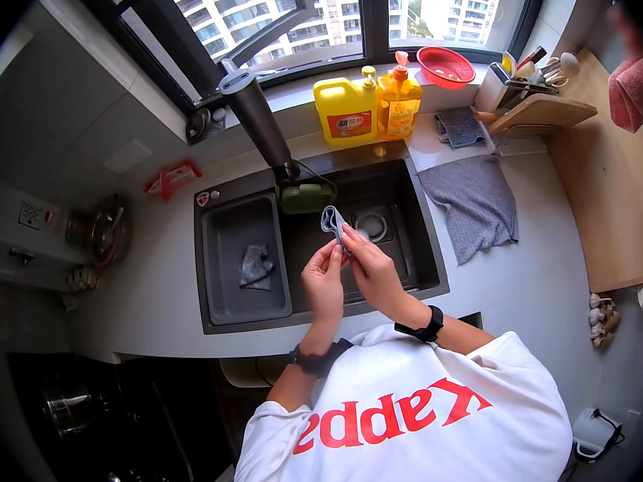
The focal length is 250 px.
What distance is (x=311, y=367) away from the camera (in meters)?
0.342

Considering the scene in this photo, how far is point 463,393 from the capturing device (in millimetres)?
189

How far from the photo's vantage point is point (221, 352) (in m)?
0.891

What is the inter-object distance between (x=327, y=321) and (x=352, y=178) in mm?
493

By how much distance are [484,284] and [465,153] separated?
37.8cm

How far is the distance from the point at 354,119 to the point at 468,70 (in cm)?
39.9

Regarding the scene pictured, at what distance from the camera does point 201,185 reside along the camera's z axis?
2.468 ft

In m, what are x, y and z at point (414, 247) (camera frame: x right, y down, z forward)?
(0.287, 0.019, 0.732)

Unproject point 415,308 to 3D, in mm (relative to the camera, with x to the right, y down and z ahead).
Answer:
(140, 101, 343)

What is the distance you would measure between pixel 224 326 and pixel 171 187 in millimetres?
494

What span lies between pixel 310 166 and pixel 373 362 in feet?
1.842

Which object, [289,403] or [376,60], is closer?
[289,403]

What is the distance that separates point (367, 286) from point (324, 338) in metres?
0.097

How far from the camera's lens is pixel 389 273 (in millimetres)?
331

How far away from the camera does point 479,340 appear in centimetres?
31.0

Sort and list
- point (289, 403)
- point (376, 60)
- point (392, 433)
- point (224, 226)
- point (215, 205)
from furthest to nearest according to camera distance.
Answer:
point (224, 226)
point (215, 205)
point (376, 60)
point (289, 403)
point (392, 433)

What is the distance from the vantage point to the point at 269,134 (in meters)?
0.244

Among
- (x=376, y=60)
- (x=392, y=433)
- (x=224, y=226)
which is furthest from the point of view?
(x=224, y=226)

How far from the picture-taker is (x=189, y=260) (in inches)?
31.99

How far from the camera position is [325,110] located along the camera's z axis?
0.529 metres

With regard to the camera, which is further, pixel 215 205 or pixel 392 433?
pixel 215 205

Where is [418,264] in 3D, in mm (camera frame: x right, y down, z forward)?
(299, 72, 725)

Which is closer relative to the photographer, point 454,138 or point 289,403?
point 289,403
